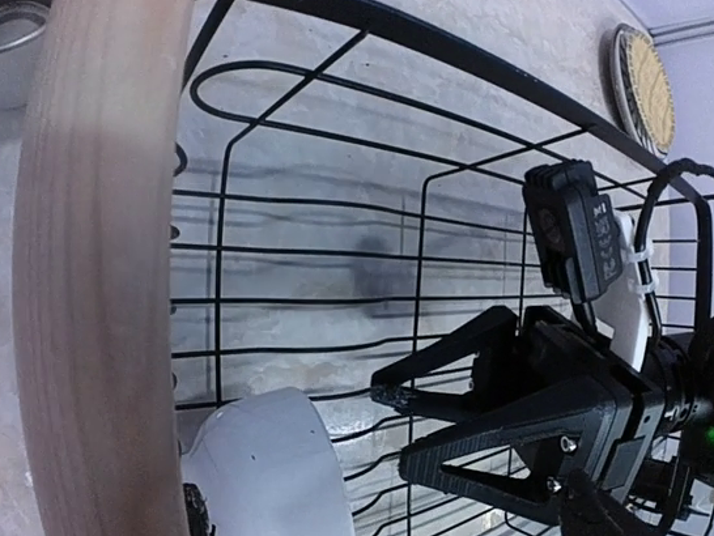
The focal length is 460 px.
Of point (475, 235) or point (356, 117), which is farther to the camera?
point (475, 235)

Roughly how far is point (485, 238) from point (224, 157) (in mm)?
221

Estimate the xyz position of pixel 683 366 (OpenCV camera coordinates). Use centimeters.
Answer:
(16.5, 4.9, 19.0)

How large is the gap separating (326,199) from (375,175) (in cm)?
4.2

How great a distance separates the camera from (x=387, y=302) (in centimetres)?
31.3

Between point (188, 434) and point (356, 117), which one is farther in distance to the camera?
point (356, 117)

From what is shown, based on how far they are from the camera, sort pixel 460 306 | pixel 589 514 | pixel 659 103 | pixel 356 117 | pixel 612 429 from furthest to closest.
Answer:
1. pixel 659 103
2. pixel 460 306
3. pixel 356 117
4. pixel 612 429
5. pixel 589 514

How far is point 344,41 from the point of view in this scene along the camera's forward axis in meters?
0.290

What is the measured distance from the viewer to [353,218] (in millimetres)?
297

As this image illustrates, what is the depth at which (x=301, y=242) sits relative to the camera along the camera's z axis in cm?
27.6

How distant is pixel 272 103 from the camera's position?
0.861 ft

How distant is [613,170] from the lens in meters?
0.519

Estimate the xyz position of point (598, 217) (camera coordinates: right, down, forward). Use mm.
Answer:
(90, -19, 157)

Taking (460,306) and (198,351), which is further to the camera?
(460,306)

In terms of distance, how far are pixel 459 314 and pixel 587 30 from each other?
17.07 inches

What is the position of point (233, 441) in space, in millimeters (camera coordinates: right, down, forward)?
(-46, 64, 160)

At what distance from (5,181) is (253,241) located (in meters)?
0.142

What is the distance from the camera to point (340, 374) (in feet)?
0.961

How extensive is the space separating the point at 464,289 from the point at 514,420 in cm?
20.8

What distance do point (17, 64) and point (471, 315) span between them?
354mm

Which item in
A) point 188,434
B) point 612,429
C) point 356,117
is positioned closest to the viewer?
point 612,429

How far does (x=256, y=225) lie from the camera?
0.853ft

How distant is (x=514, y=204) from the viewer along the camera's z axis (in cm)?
39.2
